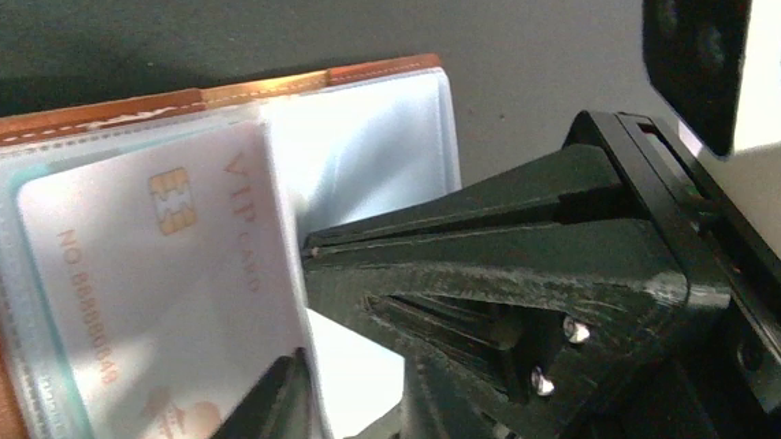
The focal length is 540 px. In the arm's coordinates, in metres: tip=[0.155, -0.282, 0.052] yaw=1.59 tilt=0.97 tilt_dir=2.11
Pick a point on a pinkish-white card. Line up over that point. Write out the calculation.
Pinkish-white card: pixel (148, 304)
Going straight down, the gripper lands at: (237, 347)
Error right in the image ≈ -0.021 m
Error up in the image ≈ 0.012 m
Image right, in the arm's axes = (cos(yaw), sin(yaw)) = (cos(1.59), sin(1.59)) = (-0.019, 1.000)
Image up, in the arm's axes = (-sin(yaw), cos(yaw)) = (-1.000, -0.019)
Move = error right · image right + error up · image up = -0.021 · (-0.019, 1.000) + 0.012 · (-1.000, -0.019) = (-0.012, -0.021) m
Target = tip + move = (0.155, -0.282) + (-0.012, -0.021) = (0.143, -0.303) m
Length of the move = √((-0.012)² + (-0.021)²) = 0.024 m
Lined up already (within 0.02 m)? 0.024 ≥ 0.02, so no
